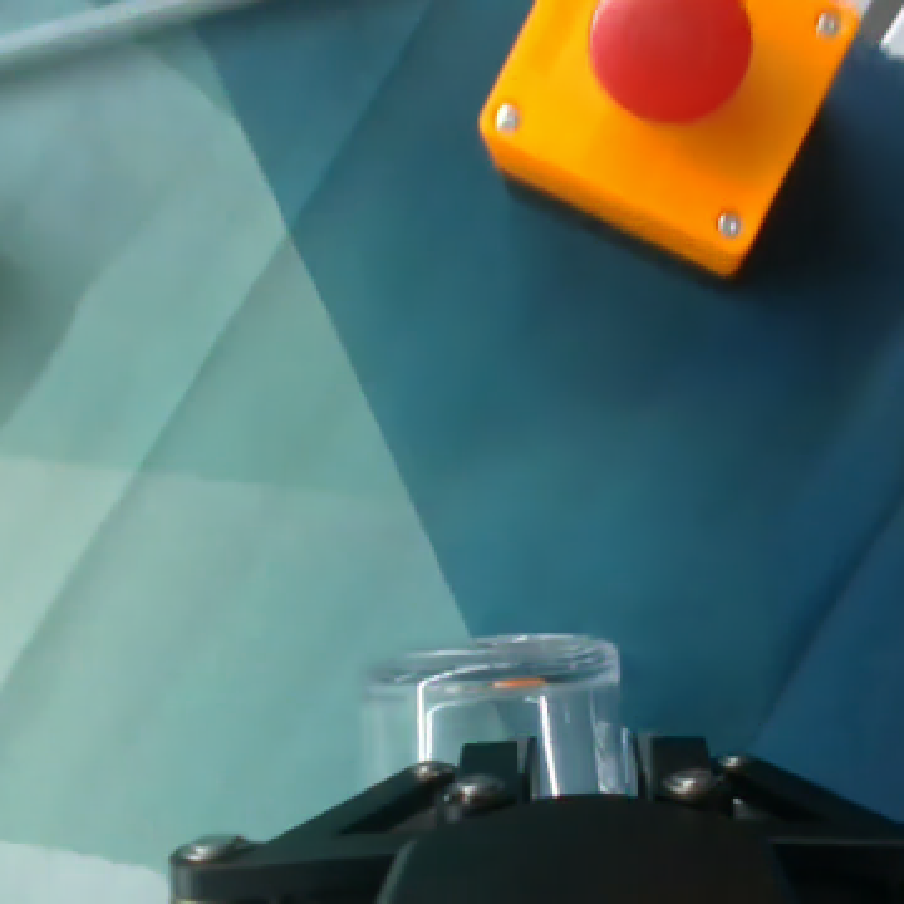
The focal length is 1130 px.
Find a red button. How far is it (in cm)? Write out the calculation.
Position in the image: (674, 46)
Opposite edges: (591, 61), (749, 61)
Size in the image = 749 - 591 = 158 px
Real size ≈ 3.7 cm
Depth = focal length * real size / size in the image = 1130 * 3.7 / 158 = 26.5 cm
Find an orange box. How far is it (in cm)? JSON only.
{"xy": [679, 184], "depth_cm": 29.1}
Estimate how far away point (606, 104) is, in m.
0.291
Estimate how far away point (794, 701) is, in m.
0.347
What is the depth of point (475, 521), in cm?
35.2
